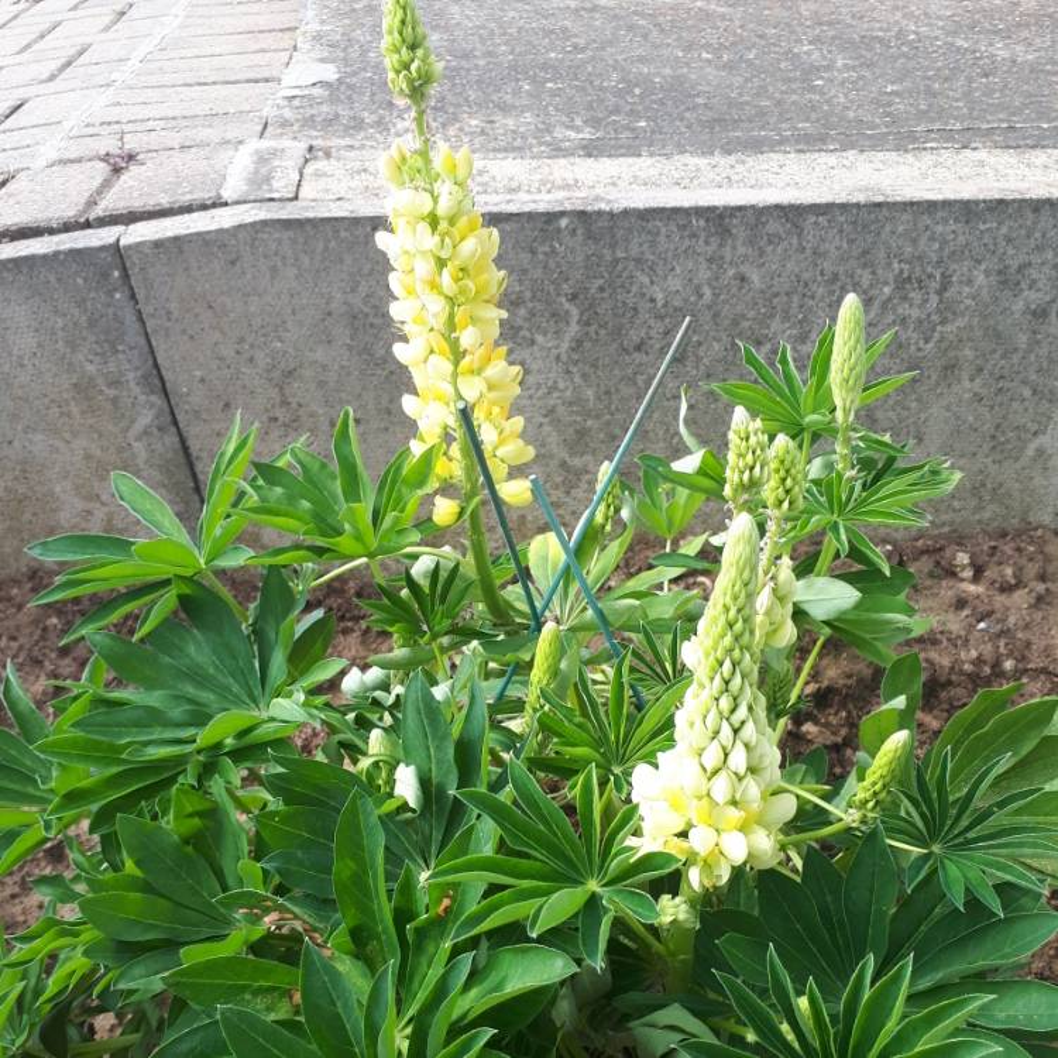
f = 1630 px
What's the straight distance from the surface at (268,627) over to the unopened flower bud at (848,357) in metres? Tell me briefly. Straight line: 0.330 meters.
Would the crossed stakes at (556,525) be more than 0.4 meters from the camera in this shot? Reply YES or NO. YES
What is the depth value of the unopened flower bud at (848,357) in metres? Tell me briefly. Around 0.823 meters.
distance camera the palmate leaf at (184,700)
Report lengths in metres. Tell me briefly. Approximately 0.832 meters.
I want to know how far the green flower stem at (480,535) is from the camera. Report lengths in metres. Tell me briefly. Approximately 0.875 meters.
